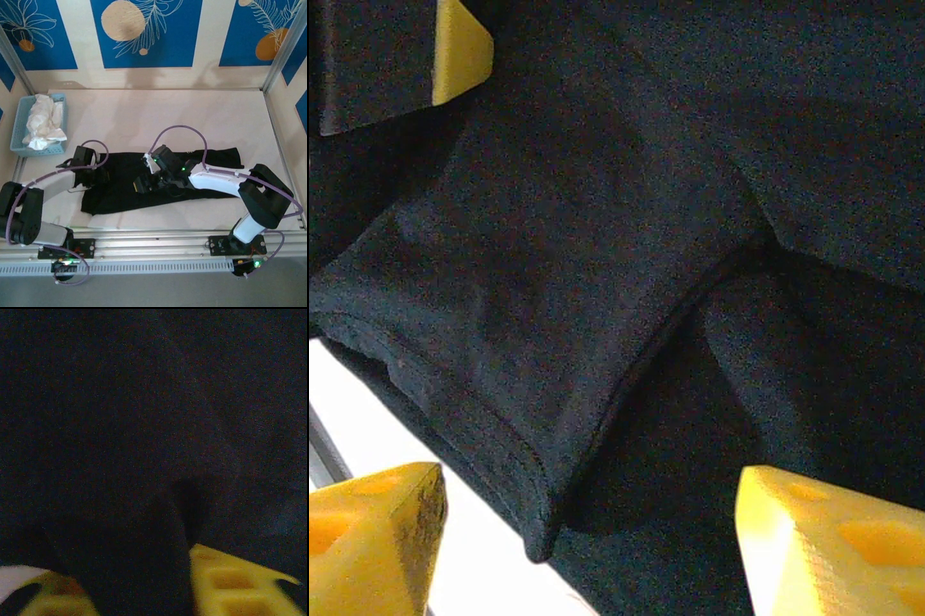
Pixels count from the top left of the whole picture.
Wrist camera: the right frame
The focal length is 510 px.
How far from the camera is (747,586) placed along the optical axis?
0.136m

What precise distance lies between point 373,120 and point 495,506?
139mm

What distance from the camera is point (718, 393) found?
0.458ft

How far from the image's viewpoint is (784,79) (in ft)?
0.435

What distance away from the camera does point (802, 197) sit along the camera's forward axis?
127 millimetres

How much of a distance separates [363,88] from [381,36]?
1.6cm

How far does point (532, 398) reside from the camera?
16.9 centimetres

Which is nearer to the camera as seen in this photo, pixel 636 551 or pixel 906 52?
pixel 906 52

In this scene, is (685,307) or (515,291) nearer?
(685,307)

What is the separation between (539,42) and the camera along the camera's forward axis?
176 mm

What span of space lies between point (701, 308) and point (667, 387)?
0.082 feet

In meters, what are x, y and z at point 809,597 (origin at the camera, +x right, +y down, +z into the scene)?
(0.025, 0.038, 0.068)

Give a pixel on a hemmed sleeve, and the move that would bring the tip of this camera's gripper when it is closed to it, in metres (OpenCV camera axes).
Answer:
(537, 385), offset (-0.023, -0.007, 0.075)

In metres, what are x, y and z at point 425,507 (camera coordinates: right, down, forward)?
(-0.032, 0.034, 0.083)

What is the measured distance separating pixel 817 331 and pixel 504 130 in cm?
12.8

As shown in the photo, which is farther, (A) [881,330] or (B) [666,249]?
(B) [666,249]

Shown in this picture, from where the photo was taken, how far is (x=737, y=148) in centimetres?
13.6

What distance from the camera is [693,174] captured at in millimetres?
144
